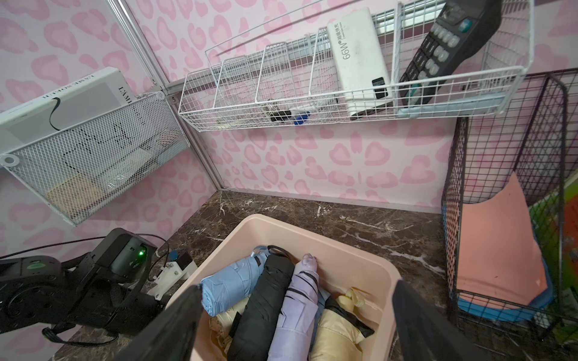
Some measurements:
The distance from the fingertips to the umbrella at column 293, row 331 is twenty-four centimetres.
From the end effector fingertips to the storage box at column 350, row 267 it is twenty-four centimetres.
